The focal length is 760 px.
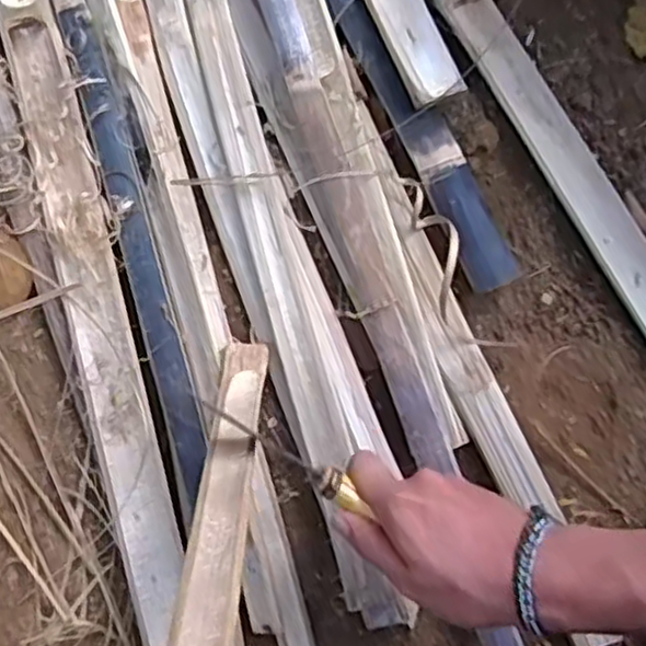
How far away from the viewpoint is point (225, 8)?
0.569 meters

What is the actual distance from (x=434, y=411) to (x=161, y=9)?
37.0 centimetres

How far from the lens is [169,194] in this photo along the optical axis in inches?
21.89

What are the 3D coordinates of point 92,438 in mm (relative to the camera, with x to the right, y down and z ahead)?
(-170, 83, 544)

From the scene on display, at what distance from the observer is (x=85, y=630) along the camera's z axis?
539 millimetres

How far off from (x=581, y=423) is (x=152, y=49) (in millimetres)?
434

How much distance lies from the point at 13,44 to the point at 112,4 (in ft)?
0.277

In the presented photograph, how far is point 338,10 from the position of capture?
0.578m

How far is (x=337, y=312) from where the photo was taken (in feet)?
1.876

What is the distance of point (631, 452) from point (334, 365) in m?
0.233

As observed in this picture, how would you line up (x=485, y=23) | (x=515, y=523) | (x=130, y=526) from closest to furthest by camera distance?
1. (x=515, y=523)
2. (x=130, y=526)
3. (x=485, y=23)

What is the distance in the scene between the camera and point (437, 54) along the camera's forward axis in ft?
1.862

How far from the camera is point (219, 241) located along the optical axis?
22.65 inches

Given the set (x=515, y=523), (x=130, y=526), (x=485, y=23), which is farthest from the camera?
(x=485, y=23)

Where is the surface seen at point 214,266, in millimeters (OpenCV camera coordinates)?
(-86, -45, 576)

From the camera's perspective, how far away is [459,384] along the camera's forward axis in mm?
572

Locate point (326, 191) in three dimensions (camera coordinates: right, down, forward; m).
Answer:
(0.000, -0.099, 0.560)

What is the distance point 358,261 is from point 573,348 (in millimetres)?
179

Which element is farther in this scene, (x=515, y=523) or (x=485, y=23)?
(x=485, y=23)

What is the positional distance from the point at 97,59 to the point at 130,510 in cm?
33.9

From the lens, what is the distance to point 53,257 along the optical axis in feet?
1.803

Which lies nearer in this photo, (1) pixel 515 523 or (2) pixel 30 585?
(1) pixel 515 523
